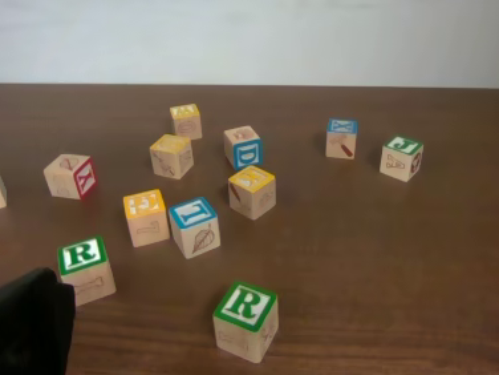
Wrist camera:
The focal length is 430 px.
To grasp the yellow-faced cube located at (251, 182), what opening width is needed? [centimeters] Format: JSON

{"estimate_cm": 3.9}

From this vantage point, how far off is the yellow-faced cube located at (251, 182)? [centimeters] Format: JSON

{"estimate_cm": 36.9}

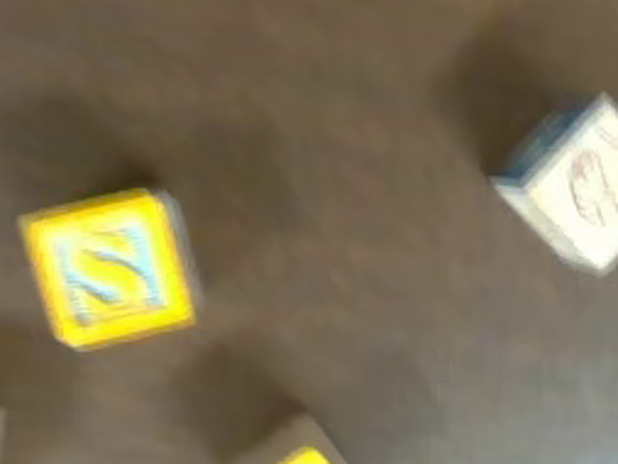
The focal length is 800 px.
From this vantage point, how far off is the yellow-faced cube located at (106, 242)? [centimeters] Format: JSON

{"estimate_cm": 18.4}

